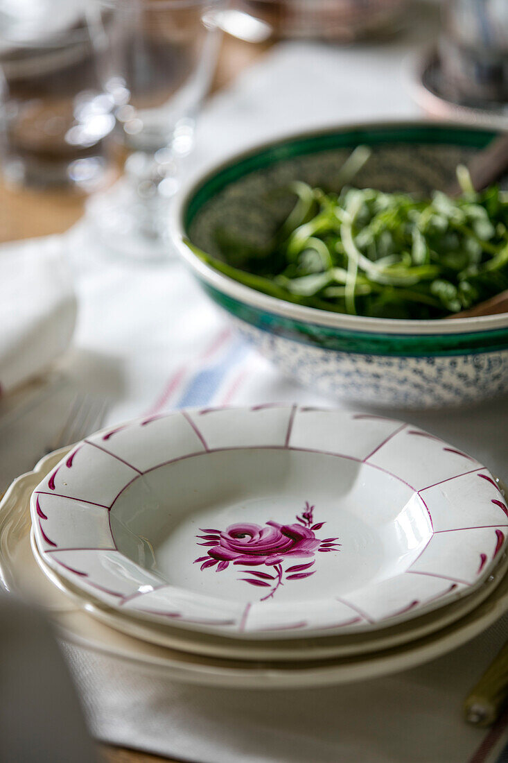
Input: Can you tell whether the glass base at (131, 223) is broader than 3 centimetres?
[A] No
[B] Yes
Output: B
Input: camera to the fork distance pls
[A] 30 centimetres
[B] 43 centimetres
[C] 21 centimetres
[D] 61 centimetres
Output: D
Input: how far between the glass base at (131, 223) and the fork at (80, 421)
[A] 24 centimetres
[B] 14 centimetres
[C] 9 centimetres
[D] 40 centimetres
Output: A
